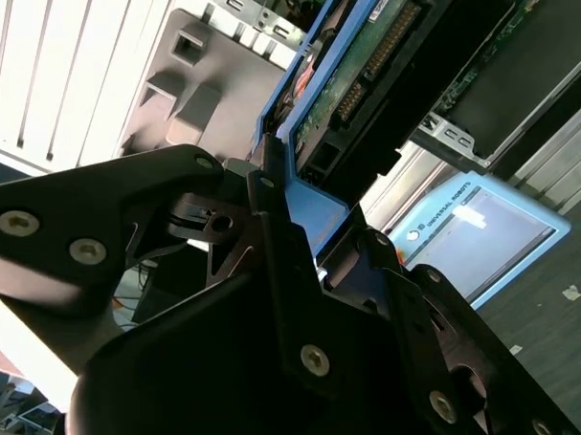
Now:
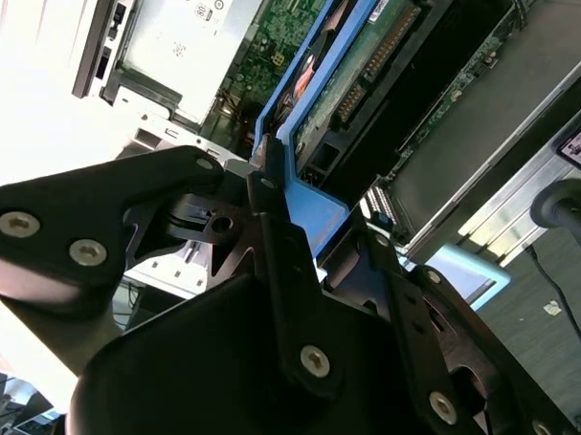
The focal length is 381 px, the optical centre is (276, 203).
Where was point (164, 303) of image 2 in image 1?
[176, 282]
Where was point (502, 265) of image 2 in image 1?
[560, 213]
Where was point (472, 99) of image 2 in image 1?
[555, 2]
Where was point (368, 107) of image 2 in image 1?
moved
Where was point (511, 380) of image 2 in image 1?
on the gripper
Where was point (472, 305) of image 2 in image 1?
[526, 259]
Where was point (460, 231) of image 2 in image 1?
[517, 174]
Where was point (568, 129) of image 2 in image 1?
out of view
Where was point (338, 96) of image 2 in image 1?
moved
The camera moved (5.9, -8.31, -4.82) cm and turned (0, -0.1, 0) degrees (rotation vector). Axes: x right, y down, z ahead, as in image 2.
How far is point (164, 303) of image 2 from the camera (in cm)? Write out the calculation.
In image 1: (176, 282)
Lens distortion: small
Without the rotation = (176, 282) rotated by (0, 0.1, 0) degrees = (177, 282)
Shift in y = 282 − 303 = -21 px
Pixels from centre = 282 − 203 = 79 px
Depth = (focal length × move down − pixels from centre × move ahead) ÷ shift = (381 × (-8.31) − 79 × (-4.82)) ÷ (-21) = (-3166.11 − (-380.78)) ÷ (-21) = -2785.33 ÷ (-21) = 132.6 cm
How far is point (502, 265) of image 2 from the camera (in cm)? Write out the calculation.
In image 1: (560, 213)
Lens distortion: small
Without the rotation = (560, 213) rotated by (0, 0.1, 0) degrees = (561, 213)
Shift in x = 561 − 502 = 59 px
Pixels from centre = 561 − 276 = 285 px
Depth = (focal length × move right − pixels from centre × move ahead) ÷ shift = (381 × 5.9 − 285 × (-4.82)) ÷ 59 = (2247.9 − (-1373.7)) ÷ 59 = 3621.6 ÷ 59 = 61.4 cm
